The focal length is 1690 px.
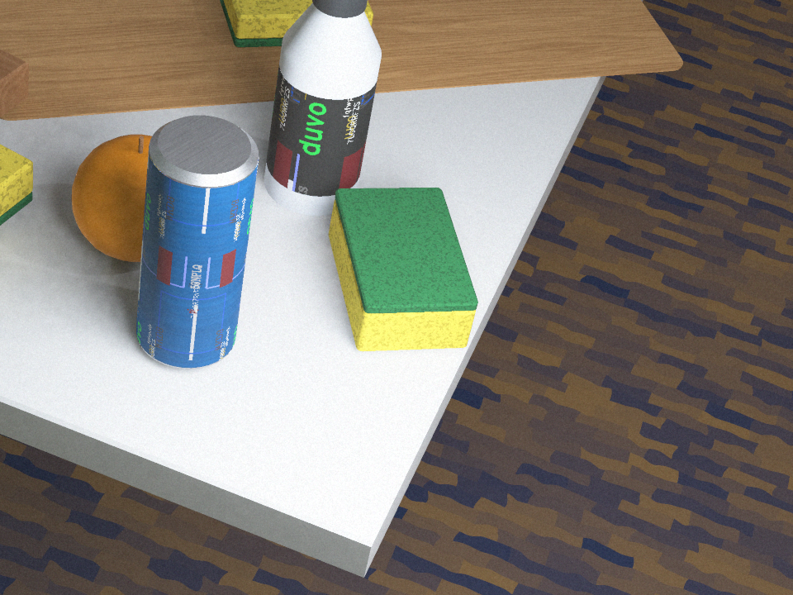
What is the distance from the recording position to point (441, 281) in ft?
3.014

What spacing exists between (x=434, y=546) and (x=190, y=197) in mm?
936

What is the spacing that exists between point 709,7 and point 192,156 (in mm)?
1798

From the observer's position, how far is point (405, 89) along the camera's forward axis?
1.097m

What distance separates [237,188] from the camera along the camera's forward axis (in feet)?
2.658

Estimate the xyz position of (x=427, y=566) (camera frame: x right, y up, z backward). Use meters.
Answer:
(0.030, -0.264, -1.665)

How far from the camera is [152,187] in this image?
2.681 ft

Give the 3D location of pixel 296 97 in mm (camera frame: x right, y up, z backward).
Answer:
(-55, 111, -942)

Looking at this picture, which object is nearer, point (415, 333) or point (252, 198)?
point (252, 198)

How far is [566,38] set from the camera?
116.8 centimetres

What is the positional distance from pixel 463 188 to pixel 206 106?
0.554 feet

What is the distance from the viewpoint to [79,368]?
2.891 ft

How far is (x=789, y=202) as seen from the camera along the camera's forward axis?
217.5cm

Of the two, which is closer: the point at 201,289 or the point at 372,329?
the point at 201,289

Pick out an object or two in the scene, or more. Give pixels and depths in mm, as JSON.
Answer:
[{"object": "can", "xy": [195, 240], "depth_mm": 824}]

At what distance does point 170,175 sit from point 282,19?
1.042 feet

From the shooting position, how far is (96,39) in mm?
1084
